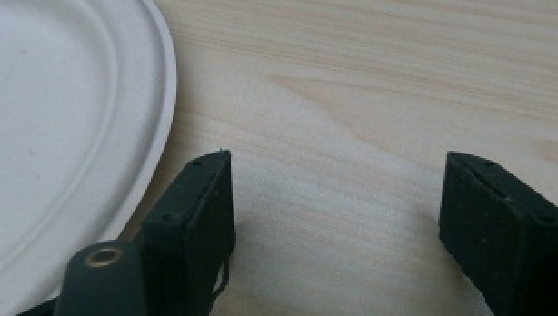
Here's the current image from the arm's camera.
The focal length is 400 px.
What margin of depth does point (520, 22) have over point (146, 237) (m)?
0.077 m

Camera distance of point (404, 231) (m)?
0.104 m

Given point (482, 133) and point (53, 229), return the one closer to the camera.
Point (53, 229)

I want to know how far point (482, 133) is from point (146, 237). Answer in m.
0.101 m

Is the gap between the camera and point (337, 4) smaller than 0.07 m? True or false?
False

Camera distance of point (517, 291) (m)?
0.063 m

